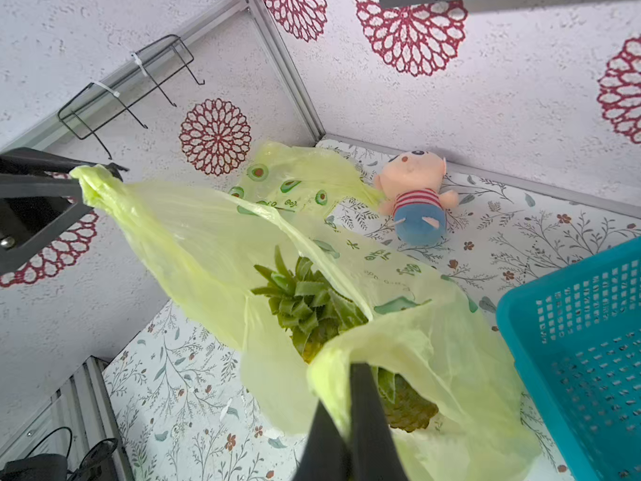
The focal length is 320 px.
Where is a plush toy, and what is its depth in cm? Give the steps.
Location: (411, 175)
Endpoints: (401, 154), (433, 244)
Size in pixels = √((433 − 401)² + (244 − 154)²) = 96 px
True size ≈ 16.0 cm
Distance = focal length × true size / size in pixels = 320 × 16.0 / 96 = 53.3 cm
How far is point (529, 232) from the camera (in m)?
0.503
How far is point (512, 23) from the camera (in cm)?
43.3
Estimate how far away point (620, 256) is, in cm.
33.7
